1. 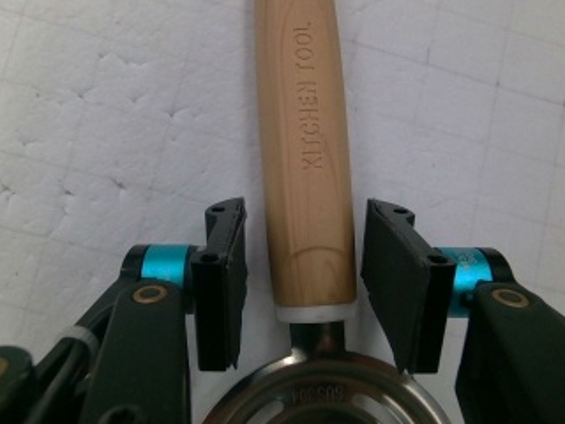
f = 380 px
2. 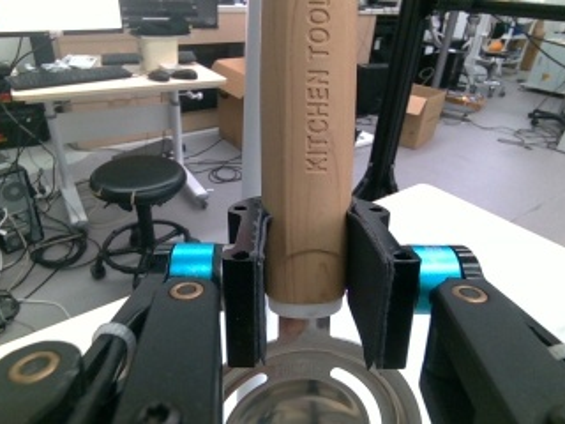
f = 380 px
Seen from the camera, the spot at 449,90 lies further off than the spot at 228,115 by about 61 inches.
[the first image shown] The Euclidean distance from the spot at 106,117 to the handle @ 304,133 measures 2 inches.
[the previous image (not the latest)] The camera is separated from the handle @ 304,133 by 4 inches.
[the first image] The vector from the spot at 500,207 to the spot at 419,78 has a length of 2 inches.
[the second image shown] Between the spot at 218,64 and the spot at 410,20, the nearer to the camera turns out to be the spot at 410,20.
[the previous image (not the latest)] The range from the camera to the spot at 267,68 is 4 inches.
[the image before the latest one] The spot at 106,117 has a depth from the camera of 4 inches.
